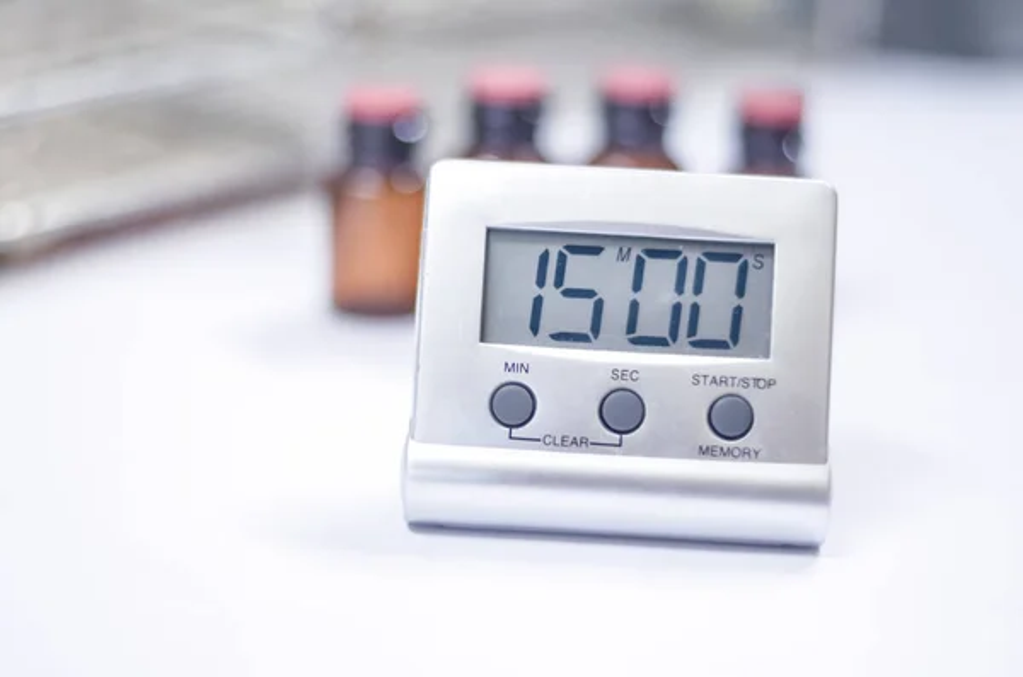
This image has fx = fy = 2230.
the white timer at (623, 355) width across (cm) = 6.8
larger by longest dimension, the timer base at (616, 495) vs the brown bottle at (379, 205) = timer base
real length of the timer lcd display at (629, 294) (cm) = 4.7
